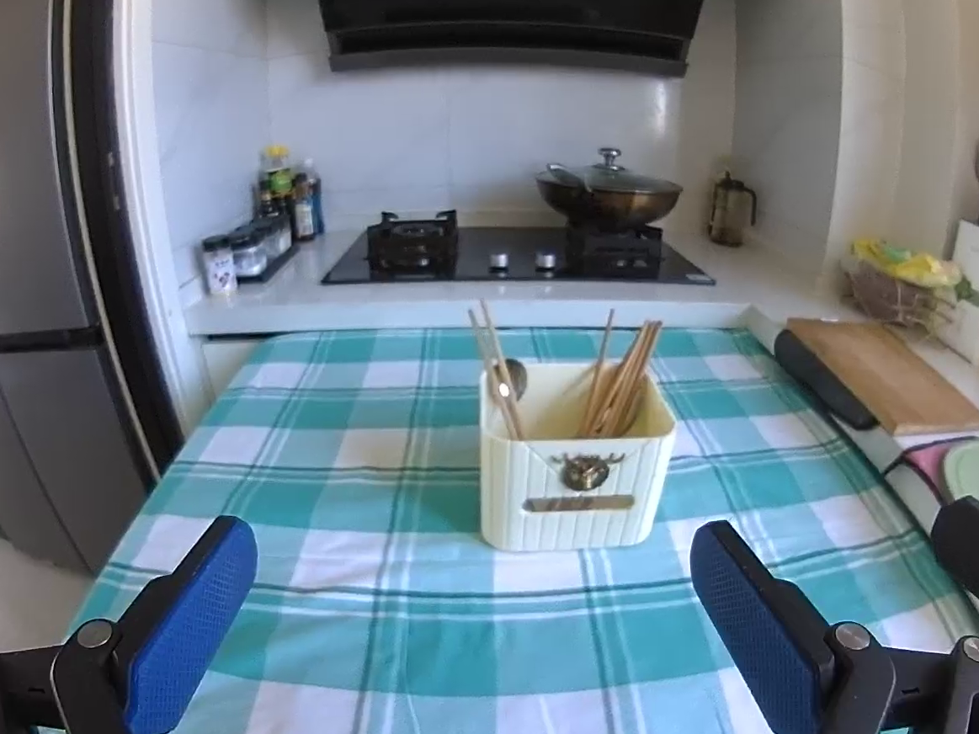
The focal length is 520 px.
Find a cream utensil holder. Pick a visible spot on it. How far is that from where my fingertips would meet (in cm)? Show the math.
Where the fingertips would meet: pixel (468, 511), depth ≈ 13.1 cm
Cream utensil holder: pixel (551, 492), depth ≈ 40.9 cm
Ahead = object depth − fingertip depth = 40.9 − 13.1 = 27.8 cm
Right of the fingertips ≈ 6.6 cm
Down from the fingertips ≈ 5.9 cm
Distance = √(ahead² + right² + down²) = √(27.8² + 6.6² + 5.9²) = 29.2 cm
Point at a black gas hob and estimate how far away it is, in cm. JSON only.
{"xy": [397, 249], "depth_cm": 102.6}
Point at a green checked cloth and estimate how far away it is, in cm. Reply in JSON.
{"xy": [407, 682], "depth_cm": 33.0}
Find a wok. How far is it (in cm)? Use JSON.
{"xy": [603, 196], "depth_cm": 91.9}
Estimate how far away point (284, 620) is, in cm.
37.3
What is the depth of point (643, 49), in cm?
102.0
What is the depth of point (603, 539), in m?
0.437
